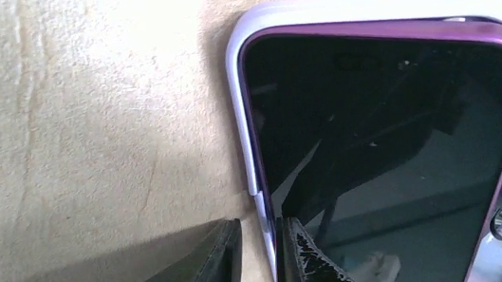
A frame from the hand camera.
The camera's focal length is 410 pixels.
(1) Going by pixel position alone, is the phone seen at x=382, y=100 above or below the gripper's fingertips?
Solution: The phone seen at x=382, y=100 appears above the gripper's fingertips in the photo.
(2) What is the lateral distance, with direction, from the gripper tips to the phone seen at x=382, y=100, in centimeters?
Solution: 3.6 cm right, approximately.
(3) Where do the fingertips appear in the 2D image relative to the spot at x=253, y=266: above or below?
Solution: The fingertips appear above the spot at x=253, y=266 in the 2D image.
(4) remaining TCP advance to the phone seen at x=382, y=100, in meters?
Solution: The phone seen at x=382, y=100 is 0.006 m ahead.
